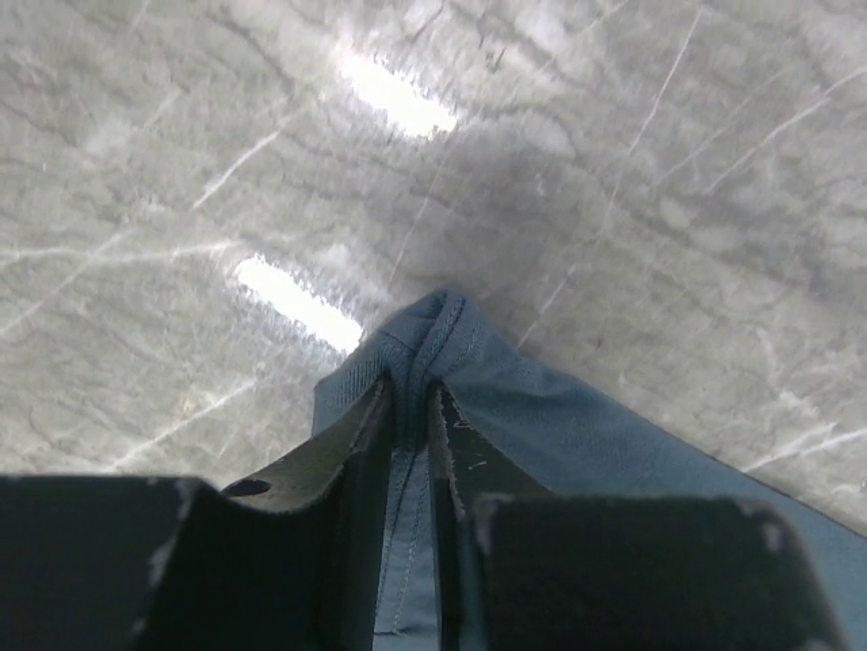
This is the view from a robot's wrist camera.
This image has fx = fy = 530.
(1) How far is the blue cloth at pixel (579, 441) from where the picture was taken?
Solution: Around 6.2 inches
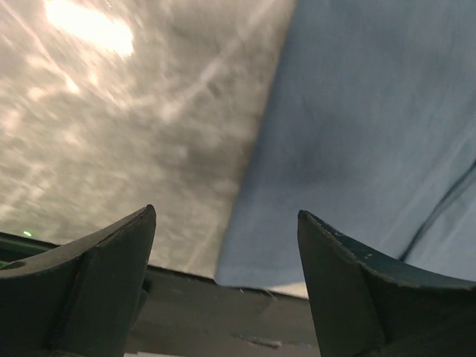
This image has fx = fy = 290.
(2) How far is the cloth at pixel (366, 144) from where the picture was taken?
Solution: Around 7.0 inches
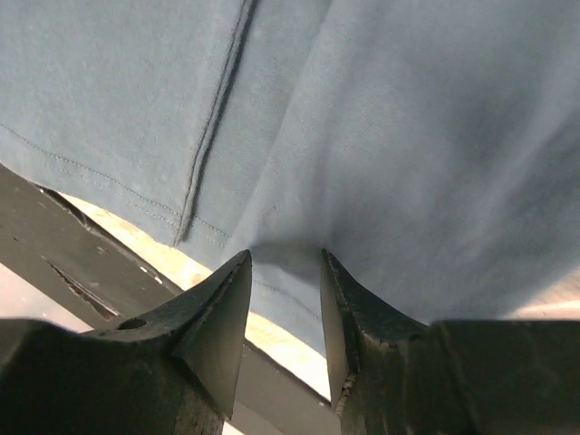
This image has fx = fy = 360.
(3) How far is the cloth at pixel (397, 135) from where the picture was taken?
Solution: Around 4.4 inches
